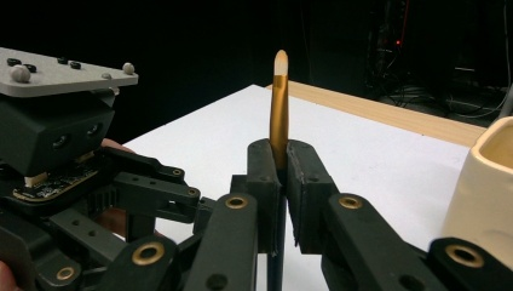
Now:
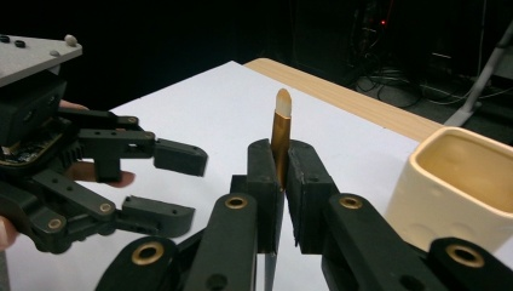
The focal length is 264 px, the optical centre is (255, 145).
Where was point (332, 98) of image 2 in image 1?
[359, 112]
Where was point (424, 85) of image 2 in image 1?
[450, 100]
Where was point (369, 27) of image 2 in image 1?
[384, 48]
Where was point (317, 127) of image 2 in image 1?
[349, 140]
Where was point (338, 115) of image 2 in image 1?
[369, 126]
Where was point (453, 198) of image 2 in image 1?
out of view
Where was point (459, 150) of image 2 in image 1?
out of view
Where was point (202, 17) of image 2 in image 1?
[220, 51]
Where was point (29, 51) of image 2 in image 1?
moved
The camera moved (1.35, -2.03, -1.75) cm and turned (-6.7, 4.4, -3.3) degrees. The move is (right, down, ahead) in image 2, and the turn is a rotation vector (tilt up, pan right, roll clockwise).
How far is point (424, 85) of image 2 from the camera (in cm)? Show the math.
Match in image 1: (450, 100)
Lens distortion: small
With the camera's turn undone = (450, 100) rotated by (6.7, -4.4, 3.3) degrees = (427, 81)
Disparity in y = 81 - 85 = -4 px, too small to triangulate
Depth ≈ 171.0 cm
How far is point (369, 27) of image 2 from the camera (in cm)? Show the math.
Match in image 1: (384, 48)
Lens distortion: small
With the camera's turn undone = (384, 48) rotated by (6.7, -4.4, 3.3) degrees = (372, 23)
Disparity in y = 23 - 27 = -4 px, too small to triangulate
Depth ≈ 179.0 cm
